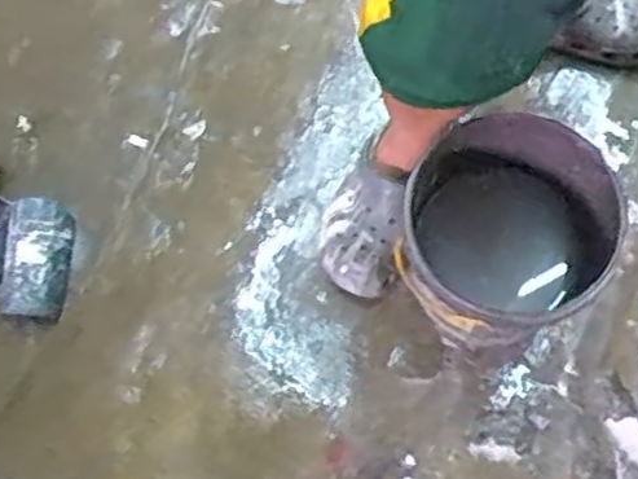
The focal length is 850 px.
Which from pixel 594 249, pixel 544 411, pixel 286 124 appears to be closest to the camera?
pixel 594 249

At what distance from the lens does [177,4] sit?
49.69 inches

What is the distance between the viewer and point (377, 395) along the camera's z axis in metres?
1.062

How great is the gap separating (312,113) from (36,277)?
43.5 centimetres

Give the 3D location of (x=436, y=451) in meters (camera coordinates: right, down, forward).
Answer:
(0.144, 0.259, 1.039)

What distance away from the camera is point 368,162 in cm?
109.2

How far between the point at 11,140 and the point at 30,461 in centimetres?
45.7

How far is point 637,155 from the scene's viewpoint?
1.149 m

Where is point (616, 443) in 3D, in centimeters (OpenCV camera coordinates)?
(36.3, 24.9, 103.4)

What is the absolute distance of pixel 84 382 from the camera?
1.055 metres

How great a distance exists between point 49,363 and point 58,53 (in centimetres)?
45.2

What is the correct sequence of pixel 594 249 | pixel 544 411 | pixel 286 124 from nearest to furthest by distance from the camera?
pixel 594 249
pixel 544 411
pixel 286 124

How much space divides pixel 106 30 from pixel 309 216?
416 mm

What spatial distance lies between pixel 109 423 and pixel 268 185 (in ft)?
1.248

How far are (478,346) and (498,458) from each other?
0.139 m

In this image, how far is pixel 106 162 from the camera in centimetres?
118.4

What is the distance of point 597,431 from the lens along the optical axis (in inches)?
40.93

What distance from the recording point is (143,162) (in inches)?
46.64

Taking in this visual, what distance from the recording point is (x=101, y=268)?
1.143 meters

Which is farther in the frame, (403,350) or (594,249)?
(403,350)

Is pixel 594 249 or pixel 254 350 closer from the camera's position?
pixel 594 249

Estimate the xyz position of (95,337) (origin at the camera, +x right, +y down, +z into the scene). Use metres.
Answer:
(-0.286, 0.125, 1.086)

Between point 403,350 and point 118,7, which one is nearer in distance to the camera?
point 403,350
